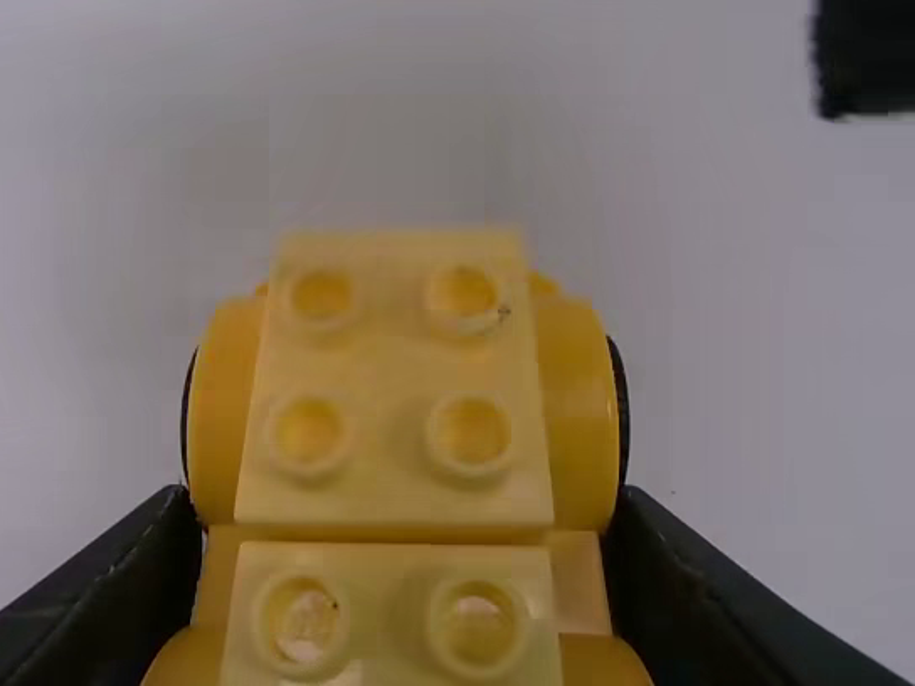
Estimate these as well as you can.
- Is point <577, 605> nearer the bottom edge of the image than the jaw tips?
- Yes.
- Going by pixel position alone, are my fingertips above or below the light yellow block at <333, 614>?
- In the photo, the fingertips are above the light yellow block at <333, 614>.
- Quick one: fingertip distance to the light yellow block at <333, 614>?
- I'd put it at 3.3 centimeters.
